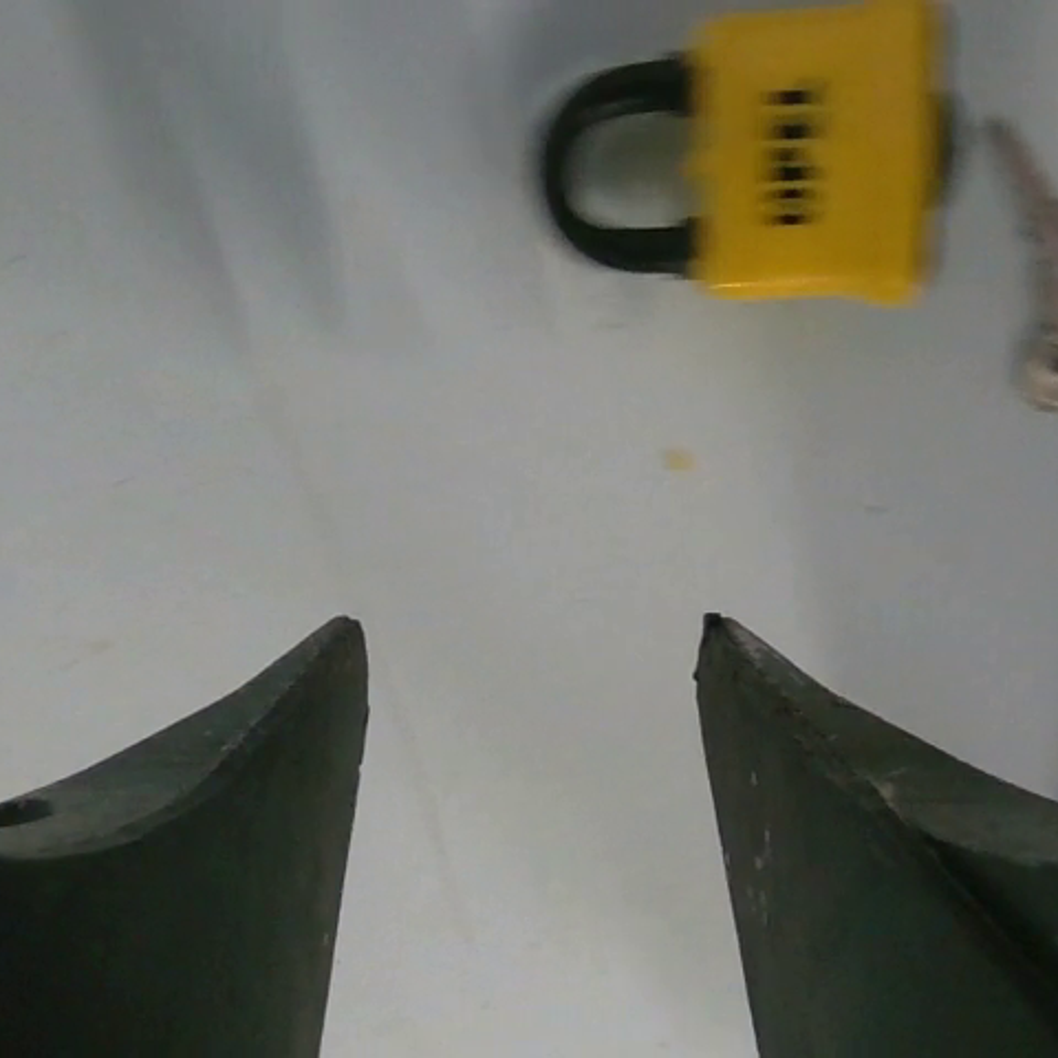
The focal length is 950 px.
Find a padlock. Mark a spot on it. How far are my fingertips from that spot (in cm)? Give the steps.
Where the fingertips would meet: pixel (533, 642), depth ≈ 14.9 cm
Padlock: pixel (805, 89), depth ≈ 14.4 cm
Forward = object depth - fingertip depth = 14.4 - 14.9 = -0.5 cm
Right of the fingertips ≈ 4.2 cm
Down from the fingertips ≈ -8.5 cm
Straight-line distance = √(forward² + right² + down²) = √((-0.5)² + 4.2² + (-8.5)²) = 9.5 cm
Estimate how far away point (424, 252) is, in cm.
17.4
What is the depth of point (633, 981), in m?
0.24
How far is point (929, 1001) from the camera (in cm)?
6.4
